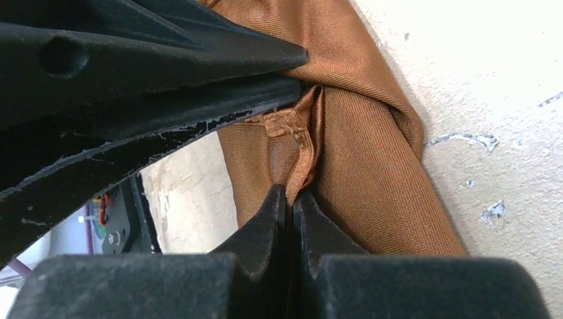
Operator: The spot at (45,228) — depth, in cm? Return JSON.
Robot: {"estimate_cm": 9.2}
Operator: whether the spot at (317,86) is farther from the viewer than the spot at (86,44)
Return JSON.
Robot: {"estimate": true}
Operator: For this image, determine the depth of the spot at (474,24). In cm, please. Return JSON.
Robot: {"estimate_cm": 10.0}
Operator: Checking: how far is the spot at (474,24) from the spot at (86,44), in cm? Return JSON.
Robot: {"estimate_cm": 10.2}
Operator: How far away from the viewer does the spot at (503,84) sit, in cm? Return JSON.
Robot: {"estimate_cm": 9.5}
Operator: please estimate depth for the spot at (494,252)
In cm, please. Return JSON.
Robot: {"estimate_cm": 9.7}
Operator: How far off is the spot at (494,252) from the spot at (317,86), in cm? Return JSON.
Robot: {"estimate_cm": 7.7}
